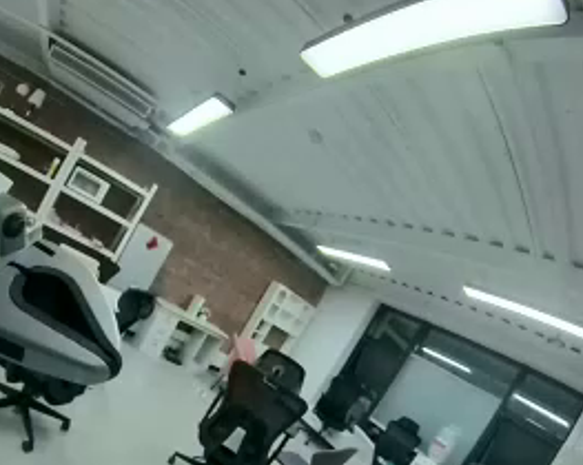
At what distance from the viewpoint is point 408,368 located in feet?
15.855

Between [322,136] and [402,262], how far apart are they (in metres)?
2.305

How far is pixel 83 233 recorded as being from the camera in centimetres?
360.7

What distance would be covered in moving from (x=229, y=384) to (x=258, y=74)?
7.392 ft

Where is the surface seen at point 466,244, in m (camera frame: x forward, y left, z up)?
(3.061, -1.614, -0.047)

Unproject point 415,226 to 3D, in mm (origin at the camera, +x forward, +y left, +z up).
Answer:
(3535, -1279, 92)

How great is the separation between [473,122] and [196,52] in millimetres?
2047

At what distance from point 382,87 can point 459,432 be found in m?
4.182

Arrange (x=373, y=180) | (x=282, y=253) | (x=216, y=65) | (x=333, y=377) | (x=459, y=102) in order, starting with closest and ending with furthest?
(x=459, y=102), (x=216, y=65), (x=373, y=180), (x=333, y=377), (x=282, y=253)

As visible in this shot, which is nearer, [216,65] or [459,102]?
[459,102]

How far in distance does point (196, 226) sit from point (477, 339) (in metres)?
4.230

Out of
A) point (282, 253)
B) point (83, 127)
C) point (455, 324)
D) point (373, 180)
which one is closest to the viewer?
point (373, 180)

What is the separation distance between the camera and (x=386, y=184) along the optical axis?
318.7 centimetres

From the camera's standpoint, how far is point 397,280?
5344 mm

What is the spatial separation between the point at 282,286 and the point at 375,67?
4255 mm

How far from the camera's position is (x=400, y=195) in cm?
323.9

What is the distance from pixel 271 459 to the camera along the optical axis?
186.5cm

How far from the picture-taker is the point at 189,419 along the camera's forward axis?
2.749 m

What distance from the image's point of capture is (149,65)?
3.045 meters

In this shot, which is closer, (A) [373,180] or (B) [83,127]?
(A) [373,180]

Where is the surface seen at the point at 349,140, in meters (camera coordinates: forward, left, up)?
(2.911, -0.479, 0.768)

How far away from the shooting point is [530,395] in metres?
3.604
